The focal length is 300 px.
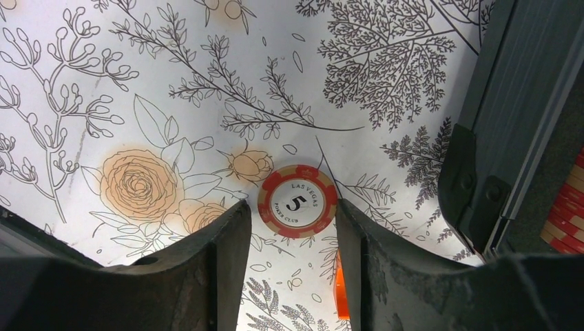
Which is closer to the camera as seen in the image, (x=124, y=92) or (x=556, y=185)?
(x=556, y=185)

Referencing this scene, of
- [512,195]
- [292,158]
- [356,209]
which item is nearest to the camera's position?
[512,195]

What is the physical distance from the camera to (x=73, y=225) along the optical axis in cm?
15.3

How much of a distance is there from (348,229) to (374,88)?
6.3 centimetres

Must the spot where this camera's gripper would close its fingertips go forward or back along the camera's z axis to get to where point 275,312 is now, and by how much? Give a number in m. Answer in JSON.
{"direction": "forward", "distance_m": 0.027}

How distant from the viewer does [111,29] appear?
0.397 ft

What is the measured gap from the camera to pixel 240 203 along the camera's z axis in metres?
0.138

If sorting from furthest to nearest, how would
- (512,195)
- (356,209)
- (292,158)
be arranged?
(292,158) > (356,209) > (512,195)

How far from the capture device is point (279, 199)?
14.9cm

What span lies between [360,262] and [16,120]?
0.160 metres

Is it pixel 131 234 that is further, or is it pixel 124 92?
pixel 131 234

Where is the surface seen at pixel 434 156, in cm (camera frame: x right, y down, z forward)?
(6.8, -0.6, 14.4)

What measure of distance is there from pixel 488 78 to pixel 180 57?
123 millimetres

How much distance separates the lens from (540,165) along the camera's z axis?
0.301 feet

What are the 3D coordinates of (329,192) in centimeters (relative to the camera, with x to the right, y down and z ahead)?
(1.7, 1.2, 14.9)

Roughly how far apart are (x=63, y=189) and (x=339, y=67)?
0.145 metres

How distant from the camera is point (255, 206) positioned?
0.497ft

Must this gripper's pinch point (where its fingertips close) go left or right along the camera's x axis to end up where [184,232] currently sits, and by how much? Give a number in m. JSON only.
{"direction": "left", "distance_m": 0.057}

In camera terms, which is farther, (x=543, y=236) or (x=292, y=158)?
(x=292, y=158)

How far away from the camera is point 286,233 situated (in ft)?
0.514

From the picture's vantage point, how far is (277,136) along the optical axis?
0.139 m

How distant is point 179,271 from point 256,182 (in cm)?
8.6

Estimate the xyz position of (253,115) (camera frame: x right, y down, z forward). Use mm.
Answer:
(-19, -24, 135)

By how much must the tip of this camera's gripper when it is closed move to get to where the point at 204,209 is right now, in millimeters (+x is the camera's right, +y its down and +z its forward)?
(-45, 3, 2)

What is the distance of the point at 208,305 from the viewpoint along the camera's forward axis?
0.257 ft

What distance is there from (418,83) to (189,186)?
0.118m

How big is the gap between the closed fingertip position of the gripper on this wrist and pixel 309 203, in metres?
0.008
